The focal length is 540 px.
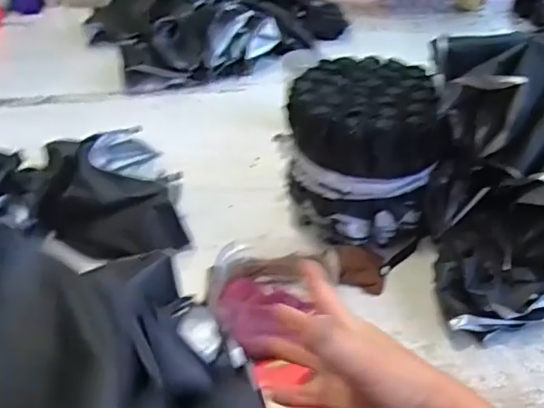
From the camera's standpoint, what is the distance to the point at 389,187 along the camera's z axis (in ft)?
2.573

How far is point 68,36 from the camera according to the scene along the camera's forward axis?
1745 millimetres

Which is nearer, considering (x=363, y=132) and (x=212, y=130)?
(x=363, y=132)

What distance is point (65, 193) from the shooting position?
0.891 meters

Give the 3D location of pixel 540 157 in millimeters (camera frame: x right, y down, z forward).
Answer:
(351, -63, 664)

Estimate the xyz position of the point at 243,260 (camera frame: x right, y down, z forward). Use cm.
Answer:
(-3.7, 8.2, 78.0)

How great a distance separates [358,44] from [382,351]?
60.83 inches

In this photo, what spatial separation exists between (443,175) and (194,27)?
0.916m

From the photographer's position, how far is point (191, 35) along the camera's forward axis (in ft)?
4.833

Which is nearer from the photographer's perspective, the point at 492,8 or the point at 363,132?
the point at 363,132

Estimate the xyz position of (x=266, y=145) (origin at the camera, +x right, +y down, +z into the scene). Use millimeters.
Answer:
(-6, -124, 1181)

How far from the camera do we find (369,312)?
74.4cm

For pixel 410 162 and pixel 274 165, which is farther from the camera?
pixel 274 165

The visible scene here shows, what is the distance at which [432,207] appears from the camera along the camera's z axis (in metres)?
0.832

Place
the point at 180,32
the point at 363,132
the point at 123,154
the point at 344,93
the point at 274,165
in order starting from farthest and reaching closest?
the point at 180,32, the point at 274,165, the point at 123,154, the point at 344,93, the point at 363,132

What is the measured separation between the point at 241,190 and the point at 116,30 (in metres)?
0.906

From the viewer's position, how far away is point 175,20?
55.63 inches

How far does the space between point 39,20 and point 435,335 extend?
5.194 feet

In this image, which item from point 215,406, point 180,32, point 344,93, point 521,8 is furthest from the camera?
point 521,8

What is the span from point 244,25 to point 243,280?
90.2cm

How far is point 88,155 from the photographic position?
3.078 ft

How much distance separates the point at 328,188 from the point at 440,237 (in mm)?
191

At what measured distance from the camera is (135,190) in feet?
3.043
